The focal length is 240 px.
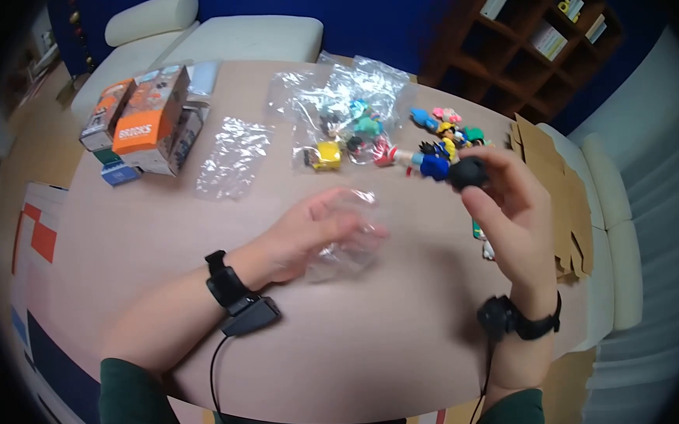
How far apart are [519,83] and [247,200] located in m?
1.853

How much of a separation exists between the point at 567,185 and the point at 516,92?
4.587 ft

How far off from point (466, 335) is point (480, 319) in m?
0.104

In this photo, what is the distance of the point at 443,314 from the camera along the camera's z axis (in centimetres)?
27.6

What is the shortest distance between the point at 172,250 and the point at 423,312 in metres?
0.329

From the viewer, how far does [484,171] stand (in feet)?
0.518

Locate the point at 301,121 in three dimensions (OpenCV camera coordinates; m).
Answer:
(-0.062, -0.146, 0.367)

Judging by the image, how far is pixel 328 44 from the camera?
175.4 cm

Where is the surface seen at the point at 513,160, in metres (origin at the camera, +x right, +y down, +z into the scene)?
(0.137, -0.041, 0.149)

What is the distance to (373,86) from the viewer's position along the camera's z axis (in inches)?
13.47

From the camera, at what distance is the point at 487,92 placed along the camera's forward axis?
1.342 meters

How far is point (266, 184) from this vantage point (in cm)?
33.6

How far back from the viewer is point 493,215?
0.500 feet

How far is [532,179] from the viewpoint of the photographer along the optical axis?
5.53 inches

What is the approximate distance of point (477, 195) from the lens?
15.8cm

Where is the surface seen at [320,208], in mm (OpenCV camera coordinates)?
(-20, -4, 255)
